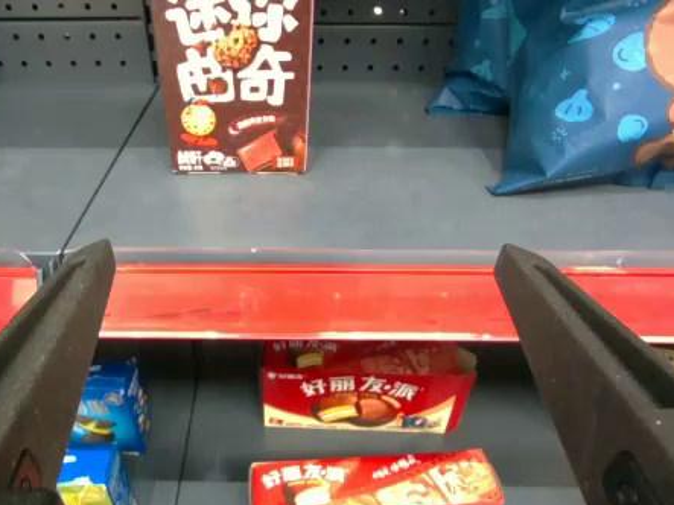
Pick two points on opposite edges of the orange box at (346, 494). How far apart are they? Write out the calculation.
Actual span ≈ 24.7 cm
Edges: (250, 494), (502, 494)
Apparent span = 502 − 250 = 252 px
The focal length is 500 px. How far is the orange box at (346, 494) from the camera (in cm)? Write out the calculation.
Depth = focal length × actual span ÷ apparent span = 500 × 24.7 ÷ 252 = 49.0 cm
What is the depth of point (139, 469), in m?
0.64
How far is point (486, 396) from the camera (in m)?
0.71
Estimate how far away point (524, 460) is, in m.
0.64
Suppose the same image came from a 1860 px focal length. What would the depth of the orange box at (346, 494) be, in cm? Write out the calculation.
Depth = focal length × actual span ÷ apparent span = 1860 × 24.7 ÷ 252 = 182.3 cm
